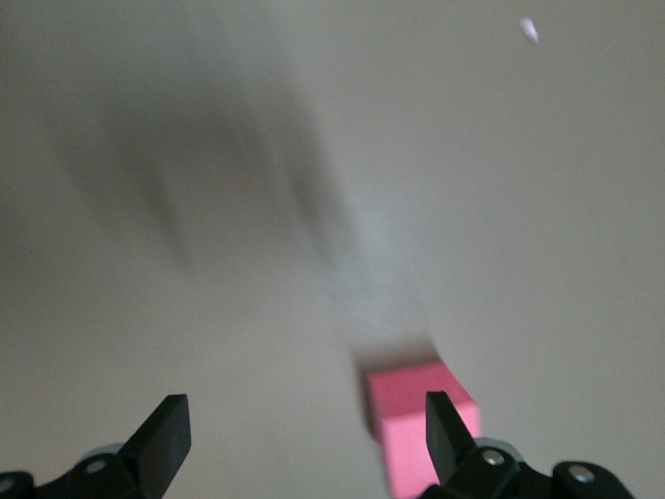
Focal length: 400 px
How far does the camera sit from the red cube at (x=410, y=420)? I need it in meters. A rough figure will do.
0.25 m.

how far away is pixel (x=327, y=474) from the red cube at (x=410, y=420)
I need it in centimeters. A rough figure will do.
11 cm.

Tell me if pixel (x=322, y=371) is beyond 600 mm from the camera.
No.

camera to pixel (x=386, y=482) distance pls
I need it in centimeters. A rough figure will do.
33 cm.

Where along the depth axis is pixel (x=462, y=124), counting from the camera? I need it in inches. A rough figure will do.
11 in.

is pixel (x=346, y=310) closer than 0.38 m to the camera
Yes.

